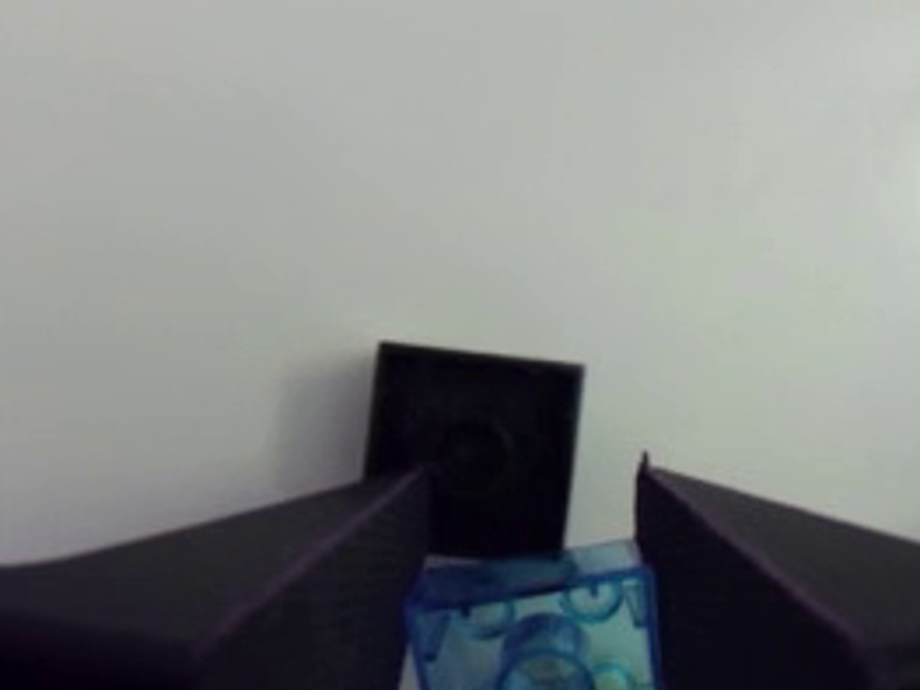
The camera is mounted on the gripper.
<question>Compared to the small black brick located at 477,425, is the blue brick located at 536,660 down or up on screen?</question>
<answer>Down.</answer>
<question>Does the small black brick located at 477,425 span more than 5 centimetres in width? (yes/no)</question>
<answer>No.</answer>
